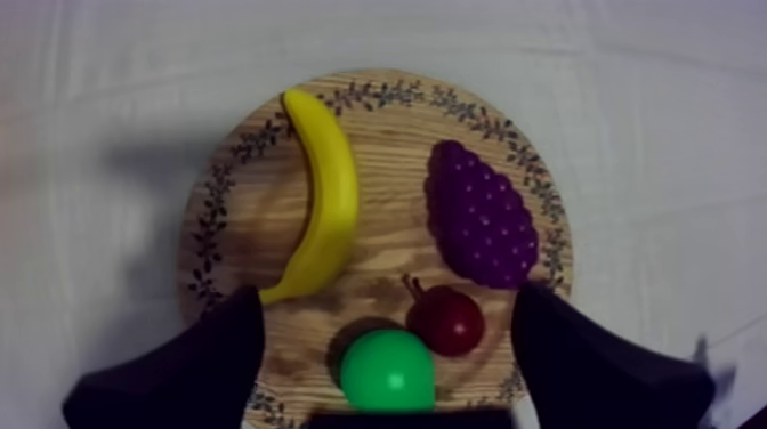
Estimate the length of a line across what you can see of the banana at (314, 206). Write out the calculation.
Actual span ≈ 13.9 cm
Edge pixels: (304, 296), (326, 106)
Apparent span = √((326 − 304)² + (296 − 106)²) = 191 px
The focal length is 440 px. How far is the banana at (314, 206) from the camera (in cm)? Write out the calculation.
Distance from the camera = focal length × actual span / apparent span = 440 × 13.9 / 191 = 32.0 cm
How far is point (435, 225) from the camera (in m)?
0.350
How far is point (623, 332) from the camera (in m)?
0.394
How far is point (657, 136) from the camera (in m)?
0.418
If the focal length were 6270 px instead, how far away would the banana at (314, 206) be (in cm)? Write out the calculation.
Distance from the camera = focal length × actual span / apparent span = 6270 × 13.9 / 191 = 456.3 cm
